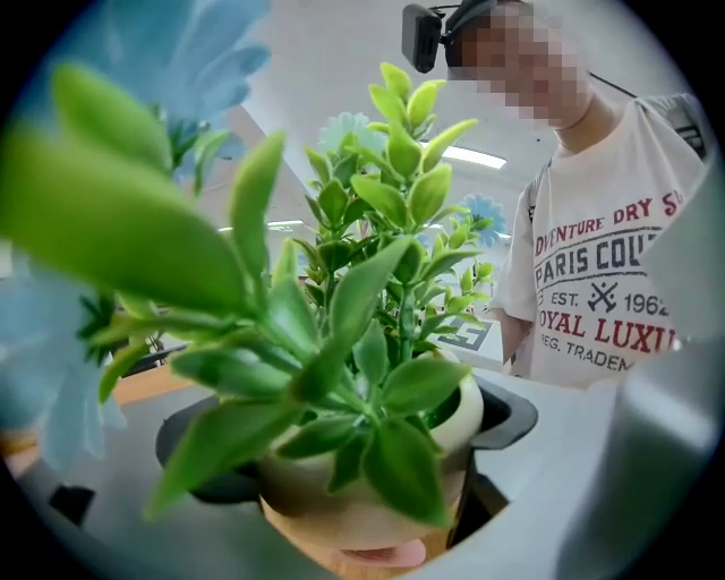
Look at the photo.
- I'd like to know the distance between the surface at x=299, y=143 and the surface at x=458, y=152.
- approx. 72.6 in
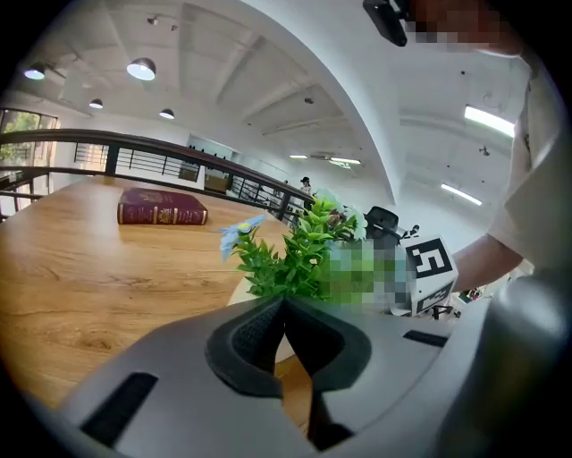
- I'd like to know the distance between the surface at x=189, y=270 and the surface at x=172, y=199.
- approx. 9.5 in
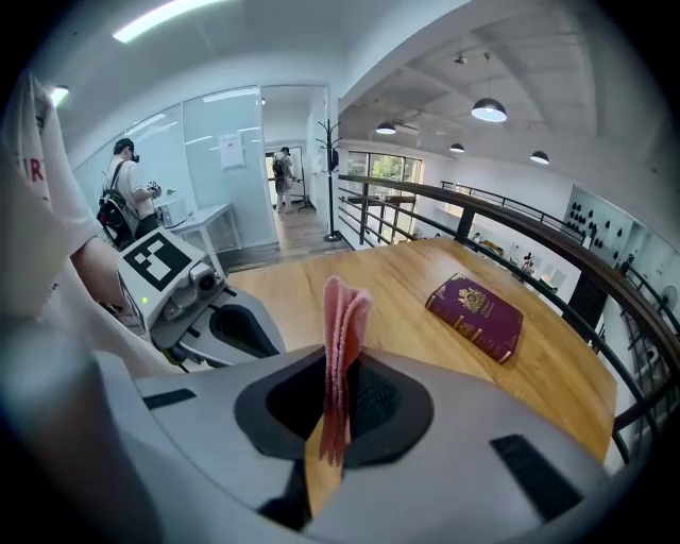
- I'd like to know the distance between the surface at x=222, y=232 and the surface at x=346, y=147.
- approx. 178.6 in
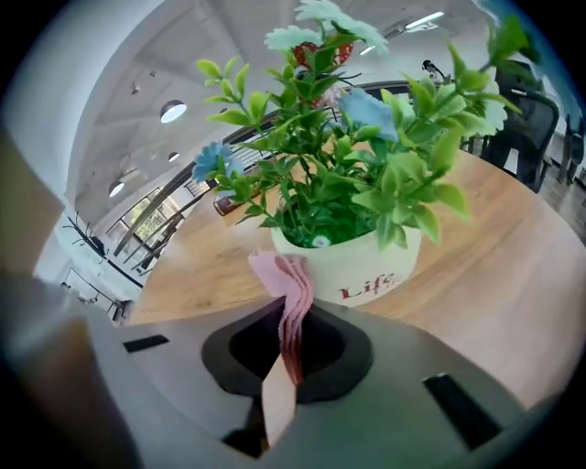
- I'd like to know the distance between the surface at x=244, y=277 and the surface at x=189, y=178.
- approx. 39.4 in
